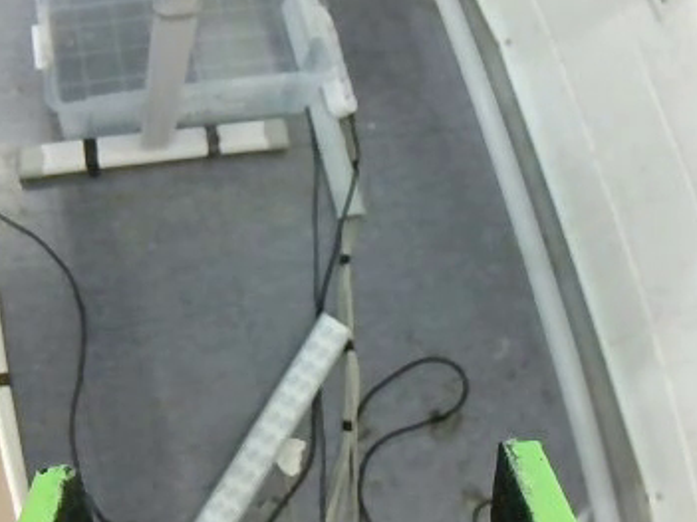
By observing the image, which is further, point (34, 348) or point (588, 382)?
point (588, 382)

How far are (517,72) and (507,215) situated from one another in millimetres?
316

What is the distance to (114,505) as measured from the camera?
1.072 meters

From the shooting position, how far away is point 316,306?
1.286 m

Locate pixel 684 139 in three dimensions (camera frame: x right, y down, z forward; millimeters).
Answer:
(552, -202, 1093)

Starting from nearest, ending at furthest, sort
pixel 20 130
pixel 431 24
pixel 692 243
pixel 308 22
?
pixel 692 243 < pixel 20 130 < pixel 308 22 < pixel 431 24

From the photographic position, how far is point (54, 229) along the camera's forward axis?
119.3 centimetres

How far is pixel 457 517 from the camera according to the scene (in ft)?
4.059

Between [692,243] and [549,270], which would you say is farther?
[549,270]

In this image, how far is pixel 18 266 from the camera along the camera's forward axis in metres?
1.152

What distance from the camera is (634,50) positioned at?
1159mm

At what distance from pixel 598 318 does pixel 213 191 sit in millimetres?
784

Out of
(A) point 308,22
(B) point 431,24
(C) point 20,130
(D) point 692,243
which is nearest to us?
(D) point 692,243

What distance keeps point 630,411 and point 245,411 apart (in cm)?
73.7

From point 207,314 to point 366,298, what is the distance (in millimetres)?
291

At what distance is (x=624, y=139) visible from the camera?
1.230 meters

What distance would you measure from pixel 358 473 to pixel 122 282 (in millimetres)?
523

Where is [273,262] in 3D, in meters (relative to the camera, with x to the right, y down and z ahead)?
(-0.135, 0.003, 1.288)

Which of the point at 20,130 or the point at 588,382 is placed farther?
the point at 588,382

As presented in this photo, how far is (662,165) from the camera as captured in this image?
1.152 metres

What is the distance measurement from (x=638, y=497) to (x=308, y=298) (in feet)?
2.463

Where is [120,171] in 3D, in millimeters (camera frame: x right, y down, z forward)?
(-413, -164, 1260)

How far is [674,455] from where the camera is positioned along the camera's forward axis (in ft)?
3.966
